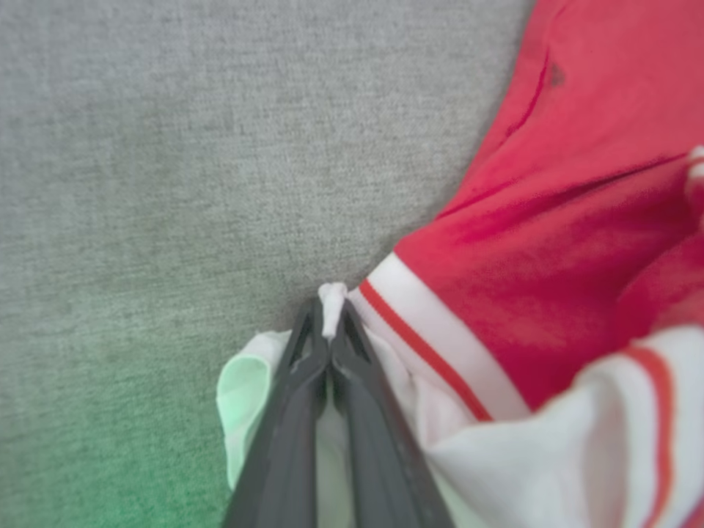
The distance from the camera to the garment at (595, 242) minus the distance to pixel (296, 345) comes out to 1 in.
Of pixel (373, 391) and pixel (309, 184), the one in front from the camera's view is pixel (373, 391).
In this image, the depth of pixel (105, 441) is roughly 3 in.
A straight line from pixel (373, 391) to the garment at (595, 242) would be 3 in long.
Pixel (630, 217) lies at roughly 4 in from the camera.
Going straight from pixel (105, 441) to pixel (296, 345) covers 2 in.
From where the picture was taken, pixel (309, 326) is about 3 in away.
